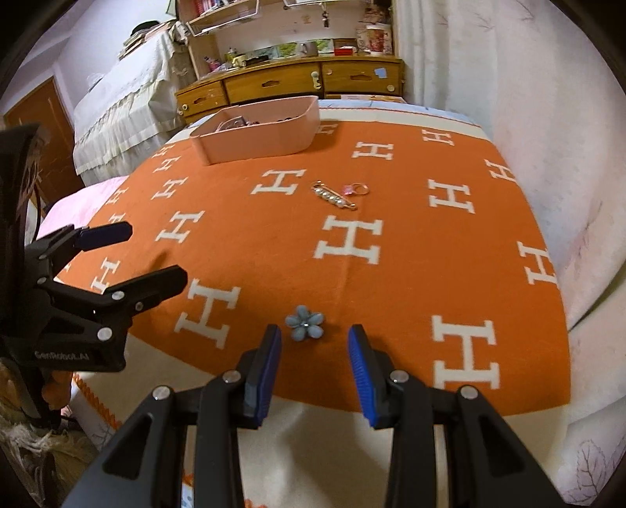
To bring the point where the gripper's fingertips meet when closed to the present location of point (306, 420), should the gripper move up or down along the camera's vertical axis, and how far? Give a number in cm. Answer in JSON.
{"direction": "down", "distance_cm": 4.4}

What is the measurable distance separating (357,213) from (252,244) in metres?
0.09

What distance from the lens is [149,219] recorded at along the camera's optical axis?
24.1 cm

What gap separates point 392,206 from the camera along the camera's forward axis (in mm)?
194

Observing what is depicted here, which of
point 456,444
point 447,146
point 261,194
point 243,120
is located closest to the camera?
point 456,444

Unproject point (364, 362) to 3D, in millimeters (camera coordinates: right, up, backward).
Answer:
(20, -38, -90)

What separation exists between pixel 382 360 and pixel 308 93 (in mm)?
1161

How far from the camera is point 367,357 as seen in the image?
0.09 meters

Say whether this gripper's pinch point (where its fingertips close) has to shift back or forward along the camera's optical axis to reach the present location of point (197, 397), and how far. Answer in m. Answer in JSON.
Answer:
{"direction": "back", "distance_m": 0.061}

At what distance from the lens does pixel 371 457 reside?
0.09 metres

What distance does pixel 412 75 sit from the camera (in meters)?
0.65

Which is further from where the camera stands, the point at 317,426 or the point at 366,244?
the point at 366,244

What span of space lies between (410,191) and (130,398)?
29.5 centimetres

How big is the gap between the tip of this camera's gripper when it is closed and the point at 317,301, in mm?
27

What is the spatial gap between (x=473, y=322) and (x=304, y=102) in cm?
37.1

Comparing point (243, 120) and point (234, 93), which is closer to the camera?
point (243, 120)

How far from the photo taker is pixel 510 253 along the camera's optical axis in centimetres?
15.0

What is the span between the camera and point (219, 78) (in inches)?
33.11

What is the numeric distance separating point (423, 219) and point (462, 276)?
6.0 centimetres

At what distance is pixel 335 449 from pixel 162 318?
152 mm

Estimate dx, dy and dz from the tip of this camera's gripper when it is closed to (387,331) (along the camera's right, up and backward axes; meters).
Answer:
(0.042, 0.000, -0.004)

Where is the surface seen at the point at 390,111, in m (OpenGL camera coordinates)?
(0.137, 0.283, -0.347)

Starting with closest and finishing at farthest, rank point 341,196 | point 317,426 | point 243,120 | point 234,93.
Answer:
1. point 317,426
2. point 341,196
3. point 243,120
4. point 234,93

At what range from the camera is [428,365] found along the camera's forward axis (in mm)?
117

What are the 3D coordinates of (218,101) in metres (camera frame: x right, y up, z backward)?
(-0.499, 0.877, -0.947)

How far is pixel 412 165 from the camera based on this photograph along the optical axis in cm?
23.1

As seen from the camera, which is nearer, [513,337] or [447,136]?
[513,337]
